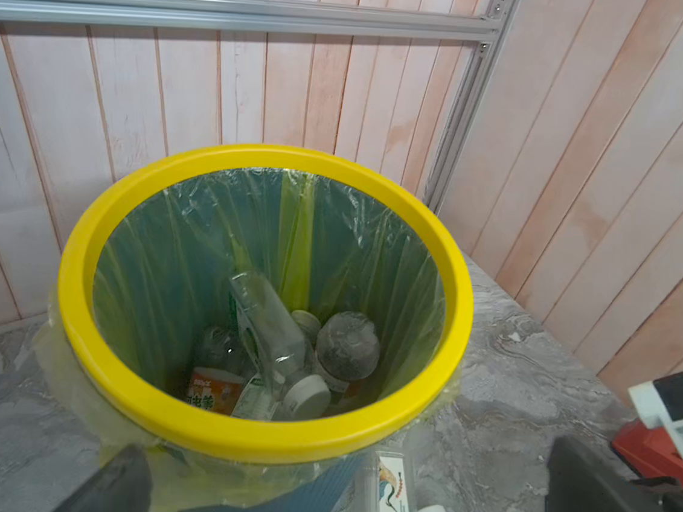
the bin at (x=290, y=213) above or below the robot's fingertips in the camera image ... above
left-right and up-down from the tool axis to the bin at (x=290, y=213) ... 5.5 centimeters to the left, 8.3 centimeters down
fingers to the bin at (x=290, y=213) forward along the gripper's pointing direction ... 31.9 centimeters
